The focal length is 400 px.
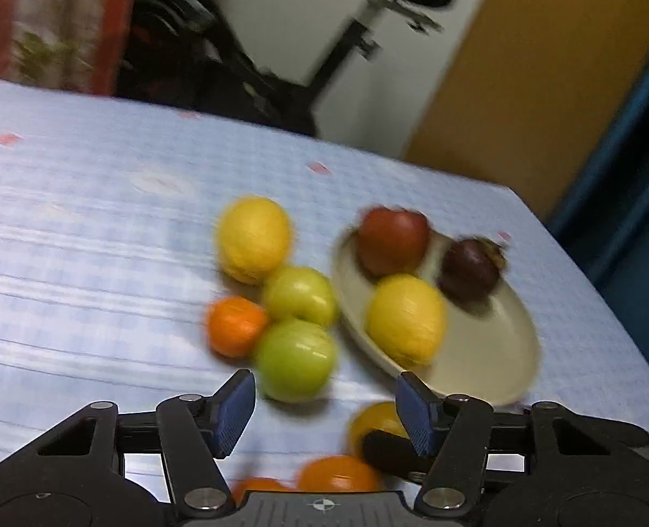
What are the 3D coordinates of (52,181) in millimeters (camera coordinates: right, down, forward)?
(-237, -74, 289)

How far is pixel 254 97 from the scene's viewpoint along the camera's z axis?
3.378 feet

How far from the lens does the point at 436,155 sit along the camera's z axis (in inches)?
28.38

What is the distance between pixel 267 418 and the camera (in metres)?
0.22

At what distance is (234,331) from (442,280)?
0.20 meters

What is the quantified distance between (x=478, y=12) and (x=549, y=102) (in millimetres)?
202

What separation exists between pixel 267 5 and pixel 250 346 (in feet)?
4.37

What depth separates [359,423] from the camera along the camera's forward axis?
0.20 m

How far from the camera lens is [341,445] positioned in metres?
0.22

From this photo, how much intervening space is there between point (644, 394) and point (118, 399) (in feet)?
1.81

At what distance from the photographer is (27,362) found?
177 millimetres

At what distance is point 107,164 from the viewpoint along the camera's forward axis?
0.34m

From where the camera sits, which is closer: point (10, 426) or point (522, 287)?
point (10, 426)

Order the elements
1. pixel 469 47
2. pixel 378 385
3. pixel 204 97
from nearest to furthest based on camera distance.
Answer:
pixel 378 385 → pixel 469 47 → pixel 204 97

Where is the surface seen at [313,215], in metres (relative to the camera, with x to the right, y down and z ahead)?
(-0.010, -0.046, 0.386)

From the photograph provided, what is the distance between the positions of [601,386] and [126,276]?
462mm

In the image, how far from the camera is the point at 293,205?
1.268 feet

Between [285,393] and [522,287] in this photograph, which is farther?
[522,287]

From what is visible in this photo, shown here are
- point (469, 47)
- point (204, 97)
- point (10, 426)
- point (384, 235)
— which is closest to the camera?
point (10, 426)

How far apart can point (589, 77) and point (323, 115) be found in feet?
3.11

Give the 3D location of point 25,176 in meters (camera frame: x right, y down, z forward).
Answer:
(-0.266, -0.081, 0.281)

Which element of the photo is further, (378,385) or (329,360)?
(378,385)

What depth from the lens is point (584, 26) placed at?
497 millimetres
